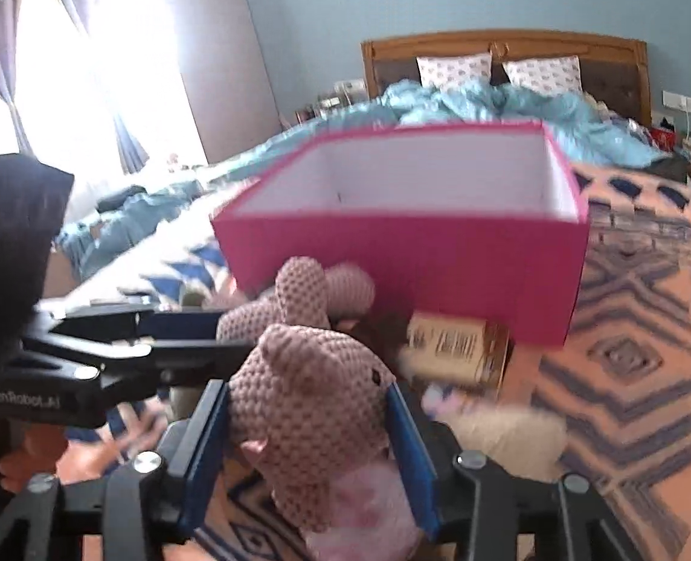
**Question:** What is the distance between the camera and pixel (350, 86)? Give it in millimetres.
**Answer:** Roughly 2376 mm from the viewpoint.

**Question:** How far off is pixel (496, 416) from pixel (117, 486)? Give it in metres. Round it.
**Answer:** Looks like 0.15 m.

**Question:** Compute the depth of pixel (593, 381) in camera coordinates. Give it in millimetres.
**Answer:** The depth is 210 mm.

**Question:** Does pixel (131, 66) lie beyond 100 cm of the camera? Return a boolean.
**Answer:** True

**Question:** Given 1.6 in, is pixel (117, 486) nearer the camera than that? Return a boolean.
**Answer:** False

